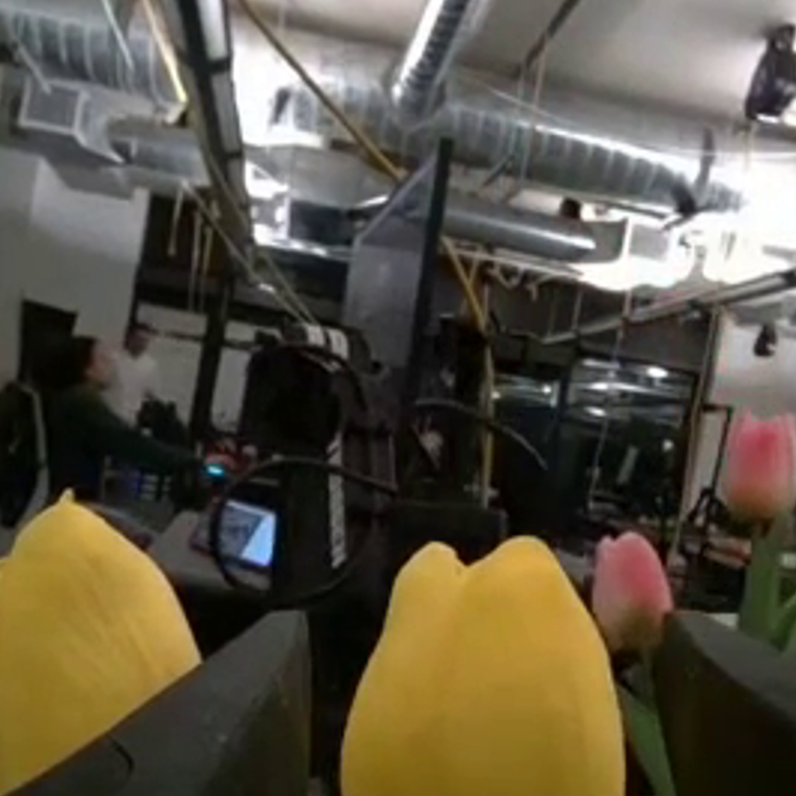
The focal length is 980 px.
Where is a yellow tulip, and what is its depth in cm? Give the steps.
Pixel: (483, 764)
Opposite edges: (348, 728), (620, 728)
Span in pixels = 620 - 348 = 272 px
Actual span ≈ 3.4 cm
Distance from the camera = focal length * actual span / span in pixels = 980 * 3.4 / 272 = 12.2 cm
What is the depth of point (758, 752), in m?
0.081
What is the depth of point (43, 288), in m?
5.300
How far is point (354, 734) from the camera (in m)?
0.126
